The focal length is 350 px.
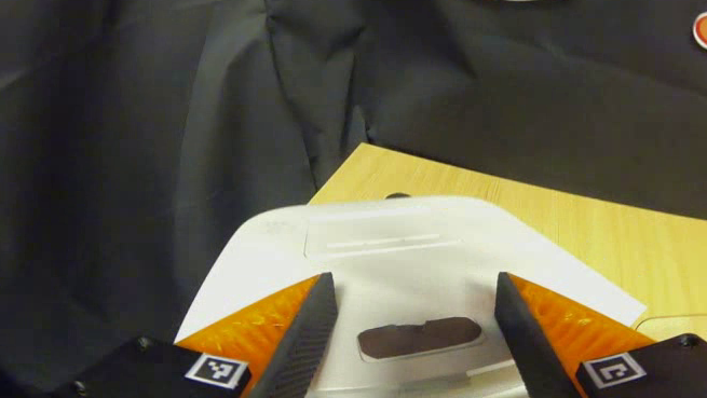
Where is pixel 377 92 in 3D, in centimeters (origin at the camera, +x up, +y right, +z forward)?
(21.7, 4.0, 59.1)

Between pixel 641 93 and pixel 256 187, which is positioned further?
pixel 256 187

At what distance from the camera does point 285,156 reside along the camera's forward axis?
2.260 ft

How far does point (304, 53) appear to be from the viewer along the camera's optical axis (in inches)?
21.88

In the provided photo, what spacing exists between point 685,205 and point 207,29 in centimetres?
93.2

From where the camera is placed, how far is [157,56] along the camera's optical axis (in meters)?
0.449

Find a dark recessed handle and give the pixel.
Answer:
(419,338)

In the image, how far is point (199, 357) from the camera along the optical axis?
0.086m

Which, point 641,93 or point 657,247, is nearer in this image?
point 641,93

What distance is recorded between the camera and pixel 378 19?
1.547 ft

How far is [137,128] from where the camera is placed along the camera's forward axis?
0.487m

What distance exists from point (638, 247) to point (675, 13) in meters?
0.440

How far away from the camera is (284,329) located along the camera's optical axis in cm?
11.7

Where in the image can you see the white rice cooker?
[415, 261]

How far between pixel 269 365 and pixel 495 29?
0.448 metres

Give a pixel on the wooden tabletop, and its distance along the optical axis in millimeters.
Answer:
(619, 238), 471 millimeters

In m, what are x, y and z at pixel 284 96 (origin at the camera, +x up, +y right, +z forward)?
(0.210, -0.133, 0.608)

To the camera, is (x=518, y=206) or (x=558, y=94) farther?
(x=518, y=206)

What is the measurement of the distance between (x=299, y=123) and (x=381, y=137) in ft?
0.544

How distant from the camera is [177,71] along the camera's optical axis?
489 mm
